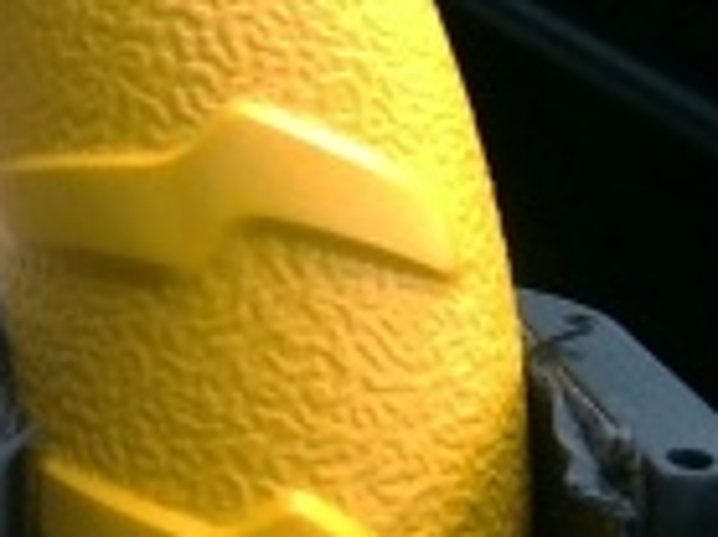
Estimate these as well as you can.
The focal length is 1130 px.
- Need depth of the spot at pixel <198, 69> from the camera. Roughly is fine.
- 8 cm
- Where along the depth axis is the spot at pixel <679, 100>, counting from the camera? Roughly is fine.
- 132 cm
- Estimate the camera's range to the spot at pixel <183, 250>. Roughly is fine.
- 8 cm
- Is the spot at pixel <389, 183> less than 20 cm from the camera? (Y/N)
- Y
